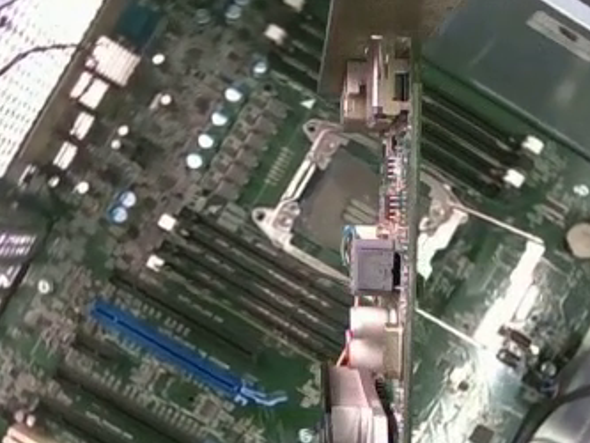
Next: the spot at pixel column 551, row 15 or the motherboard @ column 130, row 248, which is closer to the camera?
The spot at pixel column 551, row 15, I think.
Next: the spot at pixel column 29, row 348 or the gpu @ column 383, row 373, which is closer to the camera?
The gpu @ column 383, row 373, I think.
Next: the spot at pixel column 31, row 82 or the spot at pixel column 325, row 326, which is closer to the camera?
The spot at pixel column 31, row 82, I think.
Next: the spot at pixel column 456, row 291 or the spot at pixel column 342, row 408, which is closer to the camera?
The spot at pixel column 342, row 408, I think.
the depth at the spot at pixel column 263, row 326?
It's roughly 37.5cm from the lens.
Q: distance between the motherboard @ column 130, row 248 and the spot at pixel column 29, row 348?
It's about 7.8cm.
